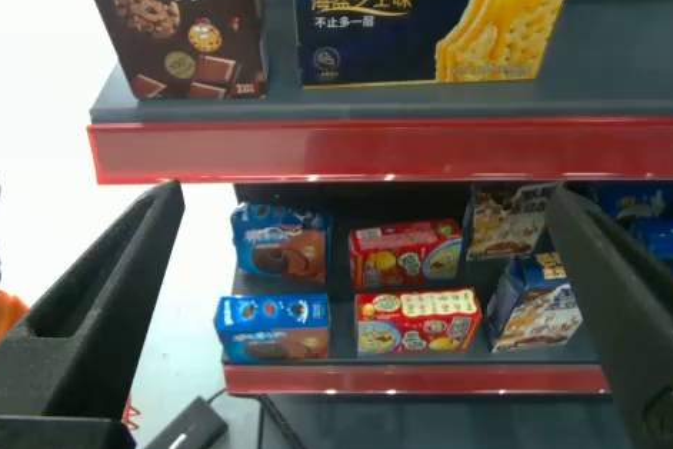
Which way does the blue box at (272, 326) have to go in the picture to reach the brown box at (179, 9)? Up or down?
Up
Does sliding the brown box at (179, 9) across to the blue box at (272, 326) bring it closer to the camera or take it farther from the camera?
Farther
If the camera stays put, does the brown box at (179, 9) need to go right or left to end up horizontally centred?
Right
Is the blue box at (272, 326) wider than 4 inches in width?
Nope
